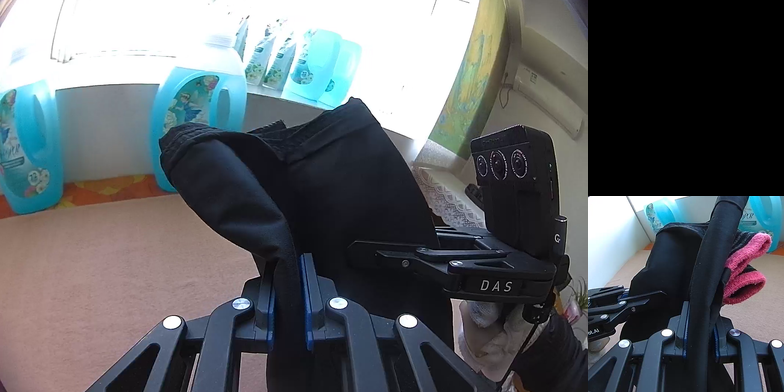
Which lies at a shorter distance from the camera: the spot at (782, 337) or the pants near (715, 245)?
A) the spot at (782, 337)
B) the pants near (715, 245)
B) the pants near (715, 245)
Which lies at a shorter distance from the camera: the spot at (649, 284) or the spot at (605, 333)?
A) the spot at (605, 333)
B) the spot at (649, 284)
A) the spot at (605, 333)
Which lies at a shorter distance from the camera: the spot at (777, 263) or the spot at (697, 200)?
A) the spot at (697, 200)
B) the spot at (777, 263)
B) the spot at (777, 263)
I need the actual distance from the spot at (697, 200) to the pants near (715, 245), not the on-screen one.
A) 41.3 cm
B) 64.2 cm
A) 41.3 cm
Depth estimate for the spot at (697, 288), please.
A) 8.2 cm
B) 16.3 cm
A) 8.2 cm
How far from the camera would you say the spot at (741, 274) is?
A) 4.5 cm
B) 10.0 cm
B) 10.0 cm
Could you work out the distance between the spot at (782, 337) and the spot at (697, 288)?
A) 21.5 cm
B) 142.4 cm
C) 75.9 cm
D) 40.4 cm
A) 21.5 cm
